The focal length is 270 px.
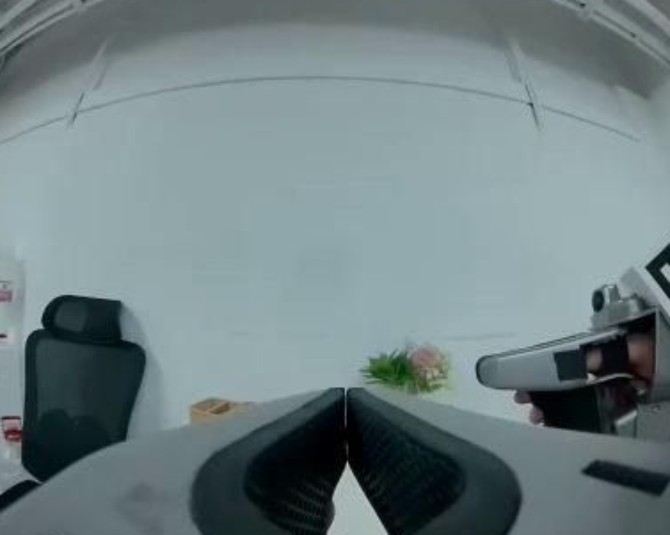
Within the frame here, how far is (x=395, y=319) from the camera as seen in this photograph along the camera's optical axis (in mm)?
870

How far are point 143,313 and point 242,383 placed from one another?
0.460 meters

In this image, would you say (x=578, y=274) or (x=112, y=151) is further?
(x=112, y=151)

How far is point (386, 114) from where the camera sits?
0.994 m

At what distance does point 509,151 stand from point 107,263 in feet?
5.697

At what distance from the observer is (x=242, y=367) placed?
0.849 meters

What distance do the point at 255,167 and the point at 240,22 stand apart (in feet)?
3.331

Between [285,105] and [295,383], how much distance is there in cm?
107.0

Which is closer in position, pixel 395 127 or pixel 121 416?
pixel 121 416

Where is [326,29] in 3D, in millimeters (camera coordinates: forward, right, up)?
(1097, -51, 1223)

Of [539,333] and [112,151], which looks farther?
[112,151]

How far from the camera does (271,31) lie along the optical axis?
1.099 meters

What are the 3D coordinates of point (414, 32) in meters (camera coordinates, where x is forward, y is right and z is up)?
(1.095, 0.416, 1.231)

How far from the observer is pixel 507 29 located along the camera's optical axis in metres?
1.128

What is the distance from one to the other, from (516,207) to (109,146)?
6.004 ft

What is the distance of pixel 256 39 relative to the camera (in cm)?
108.7

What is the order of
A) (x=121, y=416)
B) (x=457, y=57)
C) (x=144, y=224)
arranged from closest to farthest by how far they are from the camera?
(x=121, y=416) → (x=144, y=224) → (x=457, y=57)

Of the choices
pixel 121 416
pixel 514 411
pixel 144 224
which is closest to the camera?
pixel 121 416

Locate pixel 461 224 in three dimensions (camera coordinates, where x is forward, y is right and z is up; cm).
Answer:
(91.7, 46.0, 15.4)

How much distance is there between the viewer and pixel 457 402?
2.687 feet

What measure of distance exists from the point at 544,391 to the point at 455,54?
5.101 ft

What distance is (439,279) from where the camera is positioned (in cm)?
88.7

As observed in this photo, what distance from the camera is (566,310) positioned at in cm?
85.9
